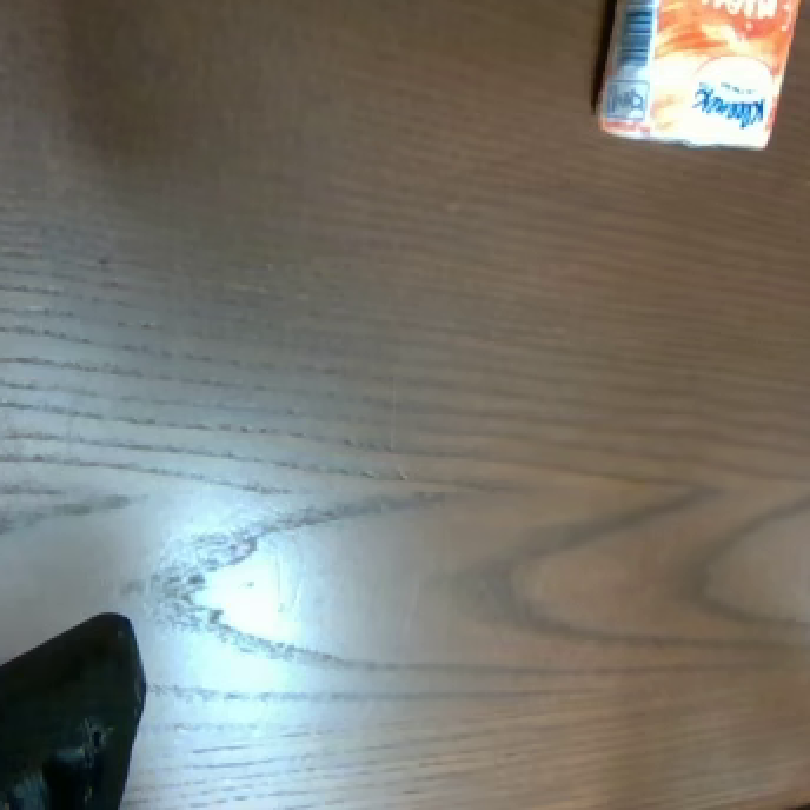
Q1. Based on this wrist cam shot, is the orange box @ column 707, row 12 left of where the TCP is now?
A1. No

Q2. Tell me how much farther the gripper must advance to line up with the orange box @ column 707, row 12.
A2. I'd say 175 mm.

